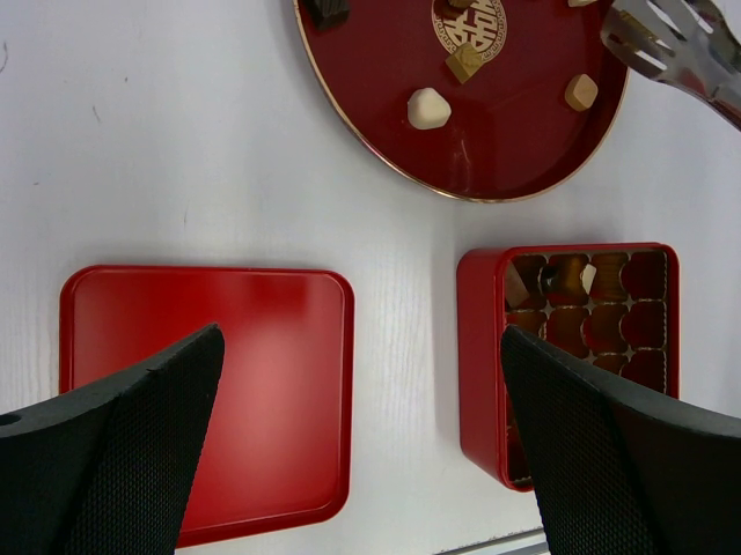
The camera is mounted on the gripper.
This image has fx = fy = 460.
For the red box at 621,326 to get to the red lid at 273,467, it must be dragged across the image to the left.
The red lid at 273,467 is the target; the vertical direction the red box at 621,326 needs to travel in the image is down.
